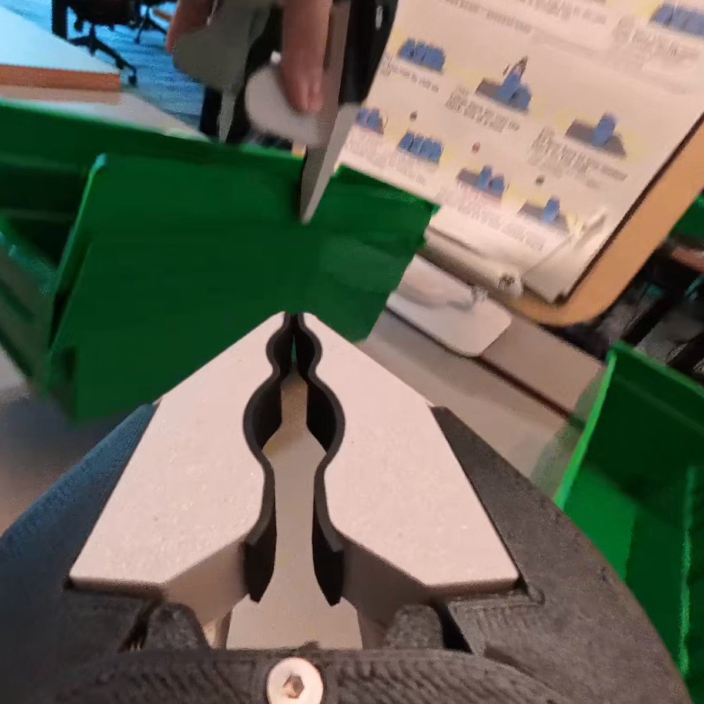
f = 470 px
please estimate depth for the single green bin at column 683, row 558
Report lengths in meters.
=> 0.312 m or so.
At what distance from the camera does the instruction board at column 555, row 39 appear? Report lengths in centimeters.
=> 43.8 cm from the camera.
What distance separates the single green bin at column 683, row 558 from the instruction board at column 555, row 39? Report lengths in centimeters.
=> roughly 41.4 cm
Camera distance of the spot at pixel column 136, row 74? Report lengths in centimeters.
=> It's 369.7 cm away.
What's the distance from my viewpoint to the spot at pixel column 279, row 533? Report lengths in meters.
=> Roughly 0.267 m.
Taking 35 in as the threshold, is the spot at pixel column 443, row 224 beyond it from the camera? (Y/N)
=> N
